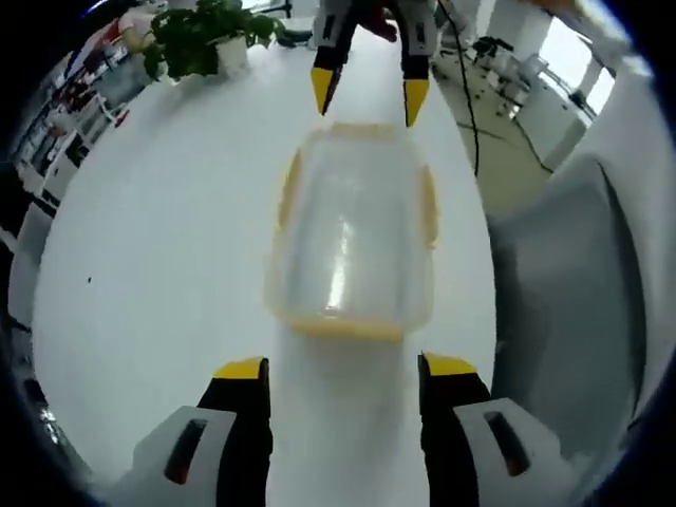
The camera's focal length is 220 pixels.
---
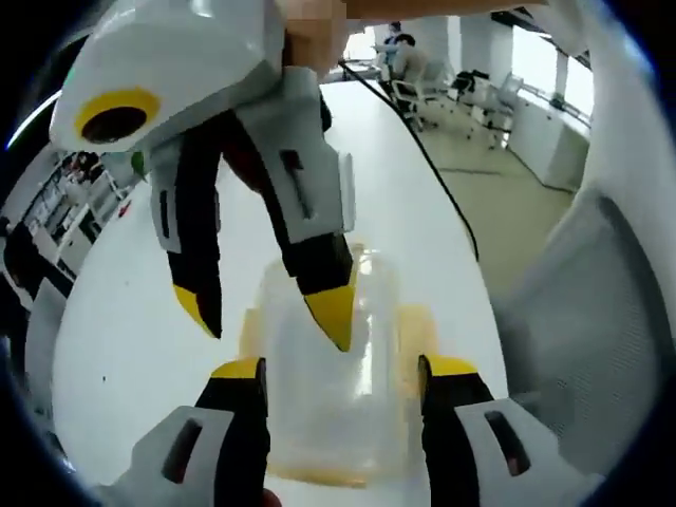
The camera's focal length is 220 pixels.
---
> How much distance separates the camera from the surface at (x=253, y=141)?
2.6 in
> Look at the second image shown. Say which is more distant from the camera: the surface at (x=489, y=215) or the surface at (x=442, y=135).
the surface at (x=442, y=135)
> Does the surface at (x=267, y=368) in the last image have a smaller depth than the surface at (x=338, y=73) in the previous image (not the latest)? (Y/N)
N
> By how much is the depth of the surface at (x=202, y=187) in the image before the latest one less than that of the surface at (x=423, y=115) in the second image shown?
94.1 in
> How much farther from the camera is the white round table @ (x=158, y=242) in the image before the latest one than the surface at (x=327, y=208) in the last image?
5.6 in
